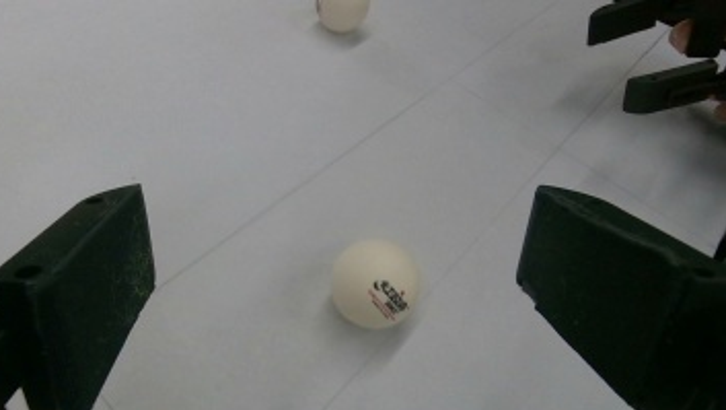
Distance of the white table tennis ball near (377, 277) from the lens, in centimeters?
18.4
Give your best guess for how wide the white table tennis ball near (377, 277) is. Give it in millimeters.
36
